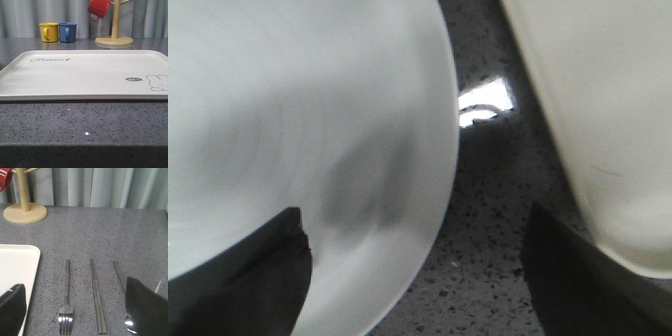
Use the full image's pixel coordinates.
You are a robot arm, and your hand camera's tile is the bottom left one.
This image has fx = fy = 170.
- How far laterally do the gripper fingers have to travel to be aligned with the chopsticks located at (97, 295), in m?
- Approximately 0.042m to the right.
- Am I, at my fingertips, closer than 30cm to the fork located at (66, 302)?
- Yes.
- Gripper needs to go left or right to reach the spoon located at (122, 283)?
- Hmm, right.
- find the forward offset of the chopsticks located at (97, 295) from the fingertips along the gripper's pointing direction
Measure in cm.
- That'd be 18.9cm.
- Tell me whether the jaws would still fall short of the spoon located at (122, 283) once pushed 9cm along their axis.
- Yes.
